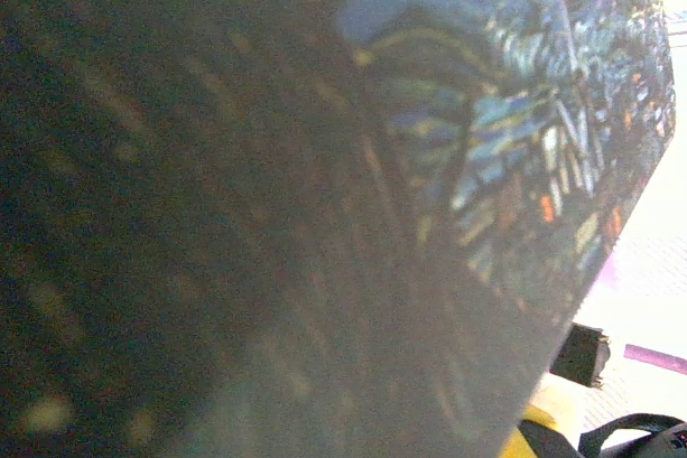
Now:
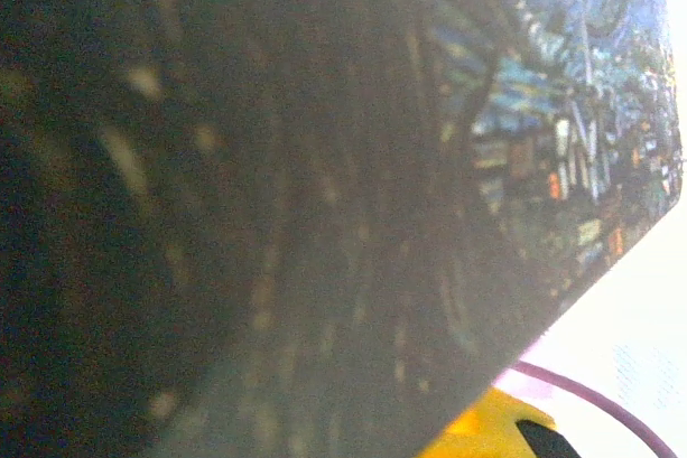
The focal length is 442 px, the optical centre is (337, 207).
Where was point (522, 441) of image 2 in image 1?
on the gripper
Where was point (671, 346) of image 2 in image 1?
out of view
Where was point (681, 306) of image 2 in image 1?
out of view
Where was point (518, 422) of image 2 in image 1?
on the gripper
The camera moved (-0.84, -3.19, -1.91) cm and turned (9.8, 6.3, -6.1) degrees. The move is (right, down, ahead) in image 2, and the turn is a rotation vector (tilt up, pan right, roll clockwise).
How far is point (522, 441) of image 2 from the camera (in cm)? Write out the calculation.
In image 1: it moves with the camera, so can't triangulate
Depth ≈ 5.8 cm
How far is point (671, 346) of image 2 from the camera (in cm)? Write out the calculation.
In image 1: out of view, so can't triangulate
Depth ≈ 64.4 cm
